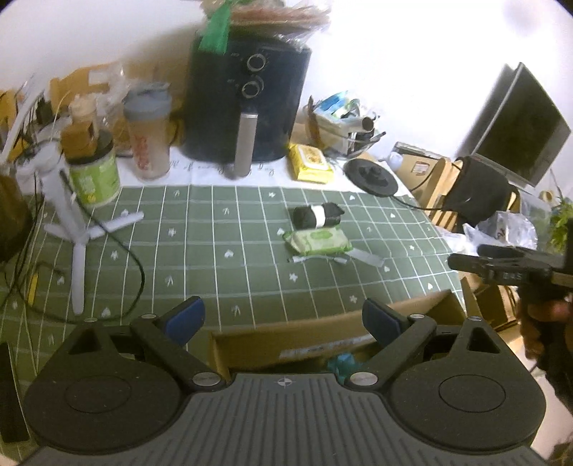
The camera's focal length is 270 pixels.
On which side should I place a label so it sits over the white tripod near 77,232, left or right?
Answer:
left
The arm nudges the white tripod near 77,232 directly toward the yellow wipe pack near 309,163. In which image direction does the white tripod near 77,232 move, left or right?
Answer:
right
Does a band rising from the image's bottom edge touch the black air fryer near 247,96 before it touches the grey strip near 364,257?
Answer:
no
